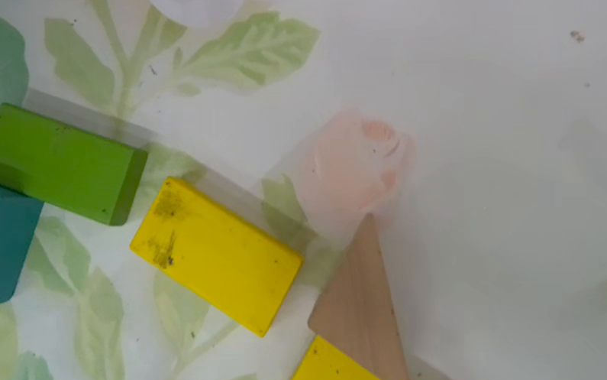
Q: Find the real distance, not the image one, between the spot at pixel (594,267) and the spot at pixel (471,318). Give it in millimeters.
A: 49mm
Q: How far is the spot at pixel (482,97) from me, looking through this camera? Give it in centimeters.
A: 20cm
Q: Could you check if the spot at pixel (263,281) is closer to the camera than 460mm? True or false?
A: True
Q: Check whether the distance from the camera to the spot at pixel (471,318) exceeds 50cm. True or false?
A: False
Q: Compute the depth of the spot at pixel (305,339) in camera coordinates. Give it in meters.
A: 0.21m
